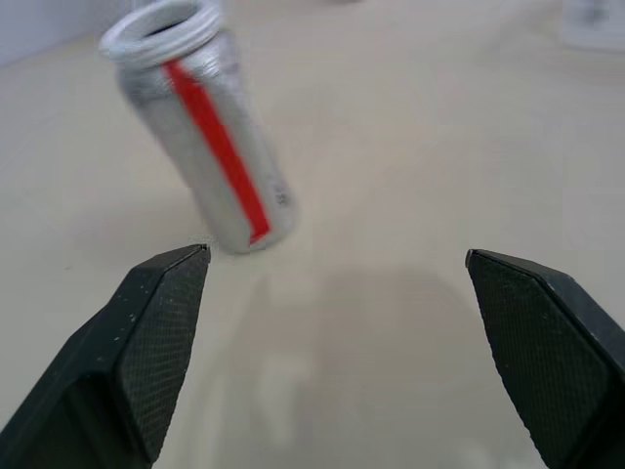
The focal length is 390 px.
Query: depth from camera for the jar at pixel x=209, y=155
A. 8.3 in B. 5.9 in
Result: B
Query: Which is the more faraway one, the spot at pixel x=251, y=232 or the spot at pixel x=310, y=341?
A. the spot at pixel x=251, y=232 B. the spot at pixel x=310, y=341
Result: A
Query: More than 10 in between the camera and the spot at pixel x=363, y=285?
A. Yes B. No
Result: B
